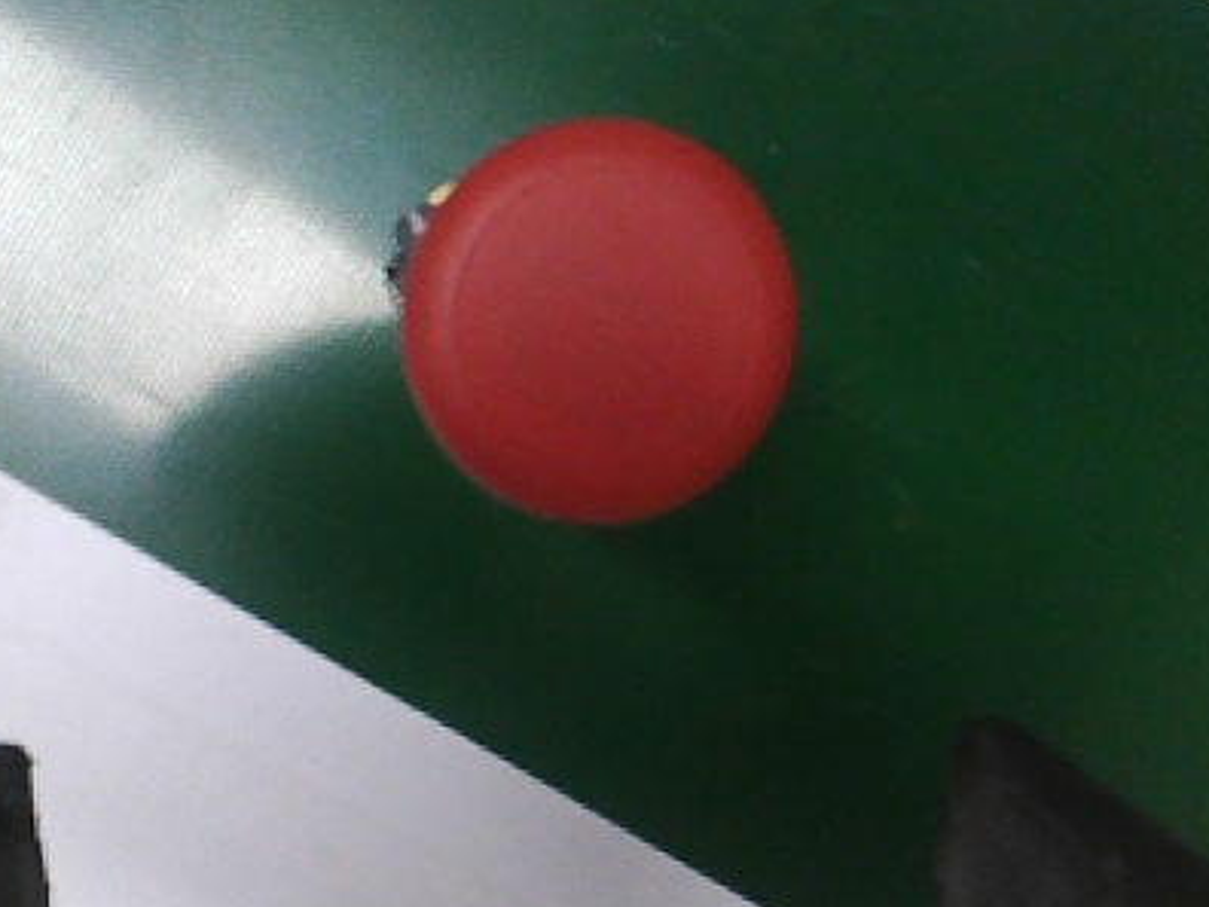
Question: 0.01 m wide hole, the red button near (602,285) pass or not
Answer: No

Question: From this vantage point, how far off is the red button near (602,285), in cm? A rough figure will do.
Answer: 12 cm

